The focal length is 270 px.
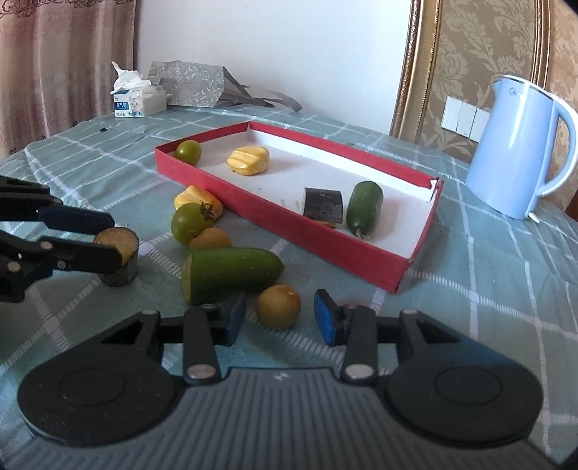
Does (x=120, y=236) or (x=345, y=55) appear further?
(x=345, y=55)

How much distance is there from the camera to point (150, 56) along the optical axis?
3.287 feet

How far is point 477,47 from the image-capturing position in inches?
16.62

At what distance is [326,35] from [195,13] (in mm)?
584

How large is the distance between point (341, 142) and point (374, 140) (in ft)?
0.349

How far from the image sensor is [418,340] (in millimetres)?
65

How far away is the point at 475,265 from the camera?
0.732ft

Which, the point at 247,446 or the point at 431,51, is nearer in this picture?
the point at 247,446

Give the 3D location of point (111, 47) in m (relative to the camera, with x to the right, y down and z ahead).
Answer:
(-0.801, -0.857, 0.857)

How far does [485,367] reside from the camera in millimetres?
46

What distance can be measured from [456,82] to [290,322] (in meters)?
0.710

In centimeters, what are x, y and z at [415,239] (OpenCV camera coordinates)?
(13.1, 1.0, 24.0)

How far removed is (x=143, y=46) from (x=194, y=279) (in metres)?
1.413

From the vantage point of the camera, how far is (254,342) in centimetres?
15.0

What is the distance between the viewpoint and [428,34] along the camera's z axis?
1.531 feet

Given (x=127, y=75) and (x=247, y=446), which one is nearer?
(x=247, y=446)

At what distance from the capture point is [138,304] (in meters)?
0.161

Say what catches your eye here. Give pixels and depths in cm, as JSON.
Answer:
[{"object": "tissue pack", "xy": [137, 101], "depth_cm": 55.8}, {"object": "small yellow-brown fruit", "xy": [278, 306], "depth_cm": 15.1}]
